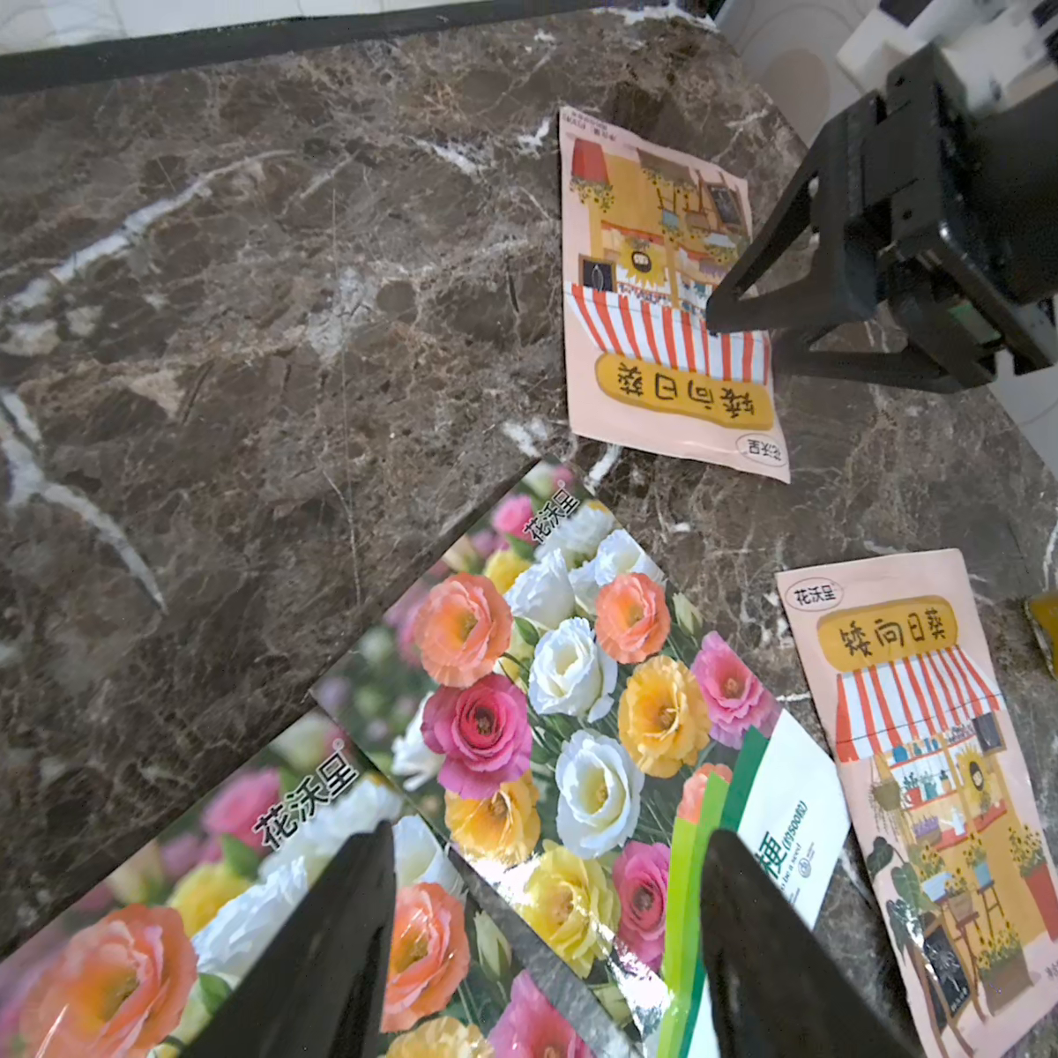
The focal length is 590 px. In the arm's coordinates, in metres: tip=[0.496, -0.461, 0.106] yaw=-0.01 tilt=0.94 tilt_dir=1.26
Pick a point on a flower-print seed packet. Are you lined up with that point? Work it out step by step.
Flower-print seed packet: pixel (545, 692)
Spot straight below the gripper: (428, 840)
Gap right in the picture: about 0.035 m
Gap up in the picture: about 0.040 m
Picture right, in the arm's axes = (cos(yaw), sin(yaw)) = (cos(-0.01), sin(-0.01)) = (1.000, -0.010)
Picture up, in the arm's axes = (-sin(yaw), cos(yaw)) = (0.010, 1.000)
Move = gap right * picture right + gap up * picture up = 0.035 * (1.000, -0.010) + 0.040 * (0.010, 1.000) = (0.035, 0.040) m
Target = tip + move = (0.496, -0.461) + (0.035, 0.040) = (0.531, -0.421) m
Length of the move = sqrt(0.035^2 + 0.040^2) = 0.053 m
Lined up (within 0.02 m)? 0.053 >= 0.02, so no
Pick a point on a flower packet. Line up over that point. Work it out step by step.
Flower packet: pixel (910, 703)
Spot straight below the gripper: (428, 840)
Gap right in the picture: about 0.203 m
Gap up in the picture: about 0.045 m
Picture right, in the arm's axes = (cos(yaw), sin(yaw)) = (cos(-0.01), sin(-0.01)) = (1.000, -0.010)
Picture up, in the arm's axes = (-sin(yaw), cos(yaw)) = (0.010, 1.000)
Move = gap right * picture right + gap up * picture up = 0.203 * (1.000, -0.010) + 0.045 * (0.010, 1.000) = (0.203, 0.043) m
Target = tip + move = (0.496, -0.461) + (0.203, 0.043) = (0.699, -0.418) m
Length of the move = sqrt(0.203^2 + 0.043^2) = 0.208 m
Lined up already (within 0.02 m)? 0.208 >= 0.02, so no
